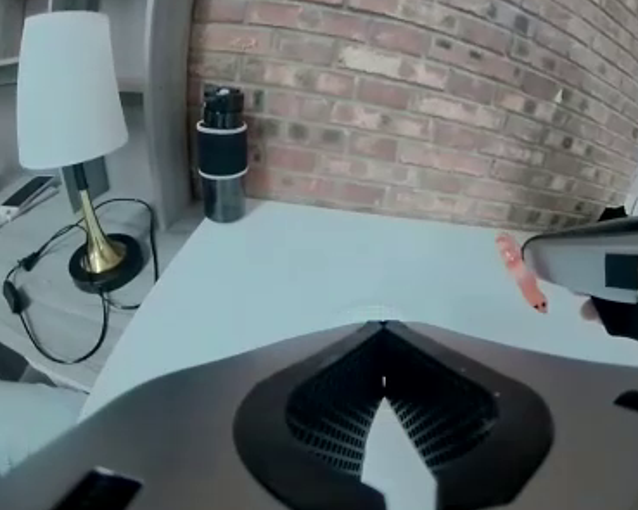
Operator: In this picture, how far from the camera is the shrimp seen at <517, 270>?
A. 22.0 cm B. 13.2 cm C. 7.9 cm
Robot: B
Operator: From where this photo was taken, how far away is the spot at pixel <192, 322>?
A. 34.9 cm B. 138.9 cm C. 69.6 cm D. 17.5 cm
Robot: A
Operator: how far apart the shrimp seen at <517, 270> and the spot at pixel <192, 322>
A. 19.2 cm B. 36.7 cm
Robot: B
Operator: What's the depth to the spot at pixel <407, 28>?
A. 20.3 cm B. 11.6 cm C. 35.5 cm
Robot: C
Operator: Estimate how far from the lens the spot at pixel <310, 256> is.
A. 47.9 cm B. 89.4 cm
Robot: A
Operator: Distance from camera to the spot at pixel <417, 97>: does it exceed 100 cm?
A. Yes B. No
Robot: B
